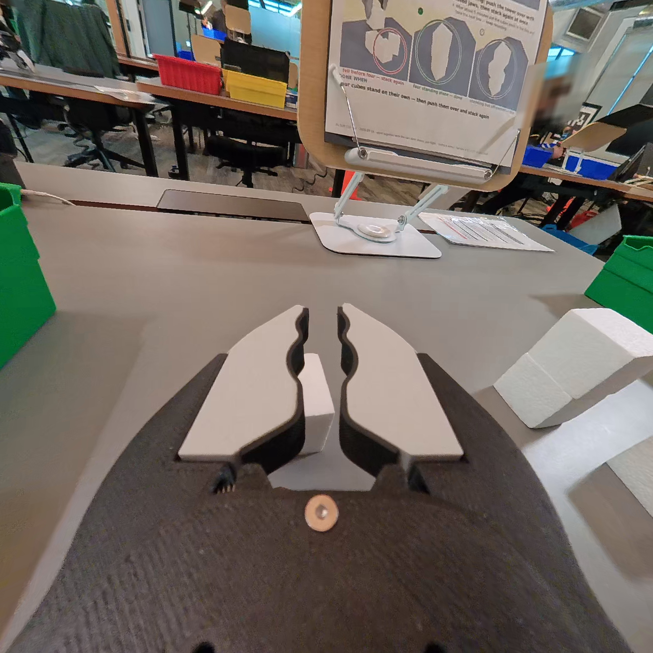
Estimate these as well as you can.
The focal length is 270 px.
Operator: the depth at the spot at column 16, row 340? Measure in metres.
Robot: 0.205 m from the camera.
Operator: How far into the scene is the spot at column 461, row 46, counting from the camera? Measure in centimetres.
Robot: Somewhere near 33.7 cm.
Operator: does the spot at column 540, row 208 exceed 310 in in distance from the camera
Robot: No
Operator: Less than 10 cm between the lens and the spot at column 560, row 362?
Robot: No
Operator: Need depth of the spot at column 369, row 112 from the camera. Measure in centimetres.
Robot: About 33.1 cm from the camera.
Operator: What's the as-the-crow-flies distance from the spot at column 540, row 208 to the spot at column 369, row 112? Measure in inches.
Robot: That's roughly 203.8 in.
